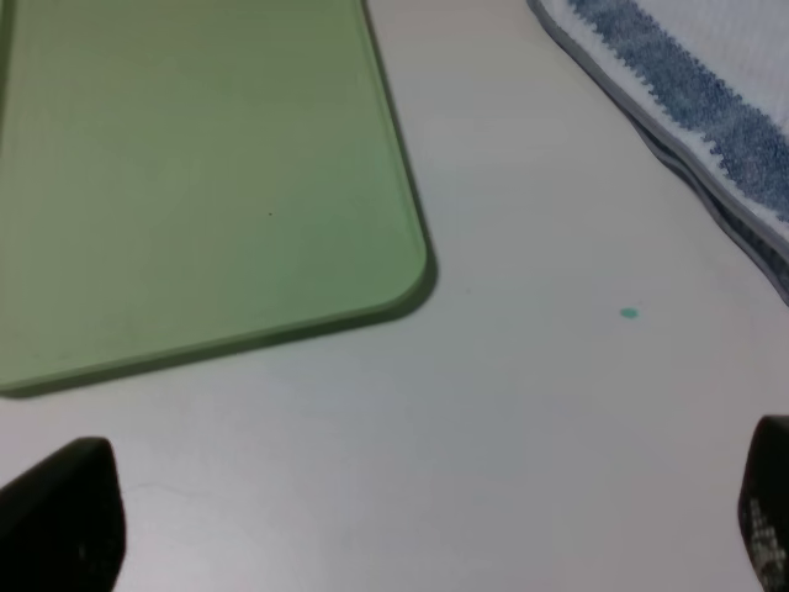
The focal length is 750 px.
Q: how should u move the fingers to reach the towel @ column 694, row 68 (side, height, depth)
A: 18.5 cm right, 2.3 cm up and 39.6 cm forward.
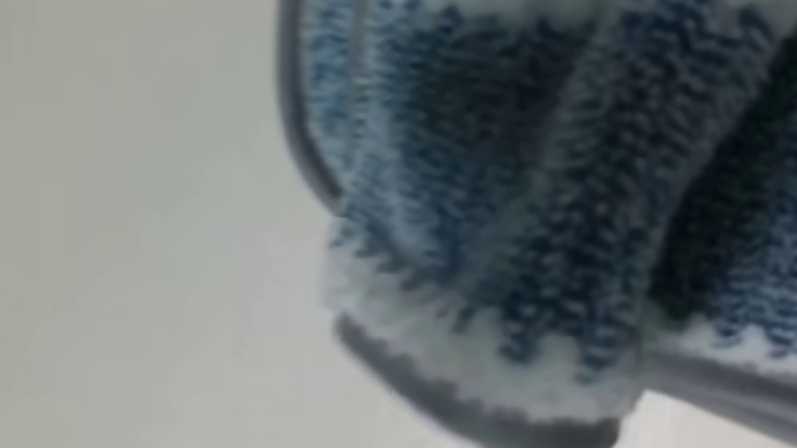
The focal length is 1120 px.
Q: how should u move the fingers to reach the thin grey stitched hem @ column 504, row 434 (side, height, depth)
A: 1.6 cm right, 1.2 cm down and 1.2 cm forward.
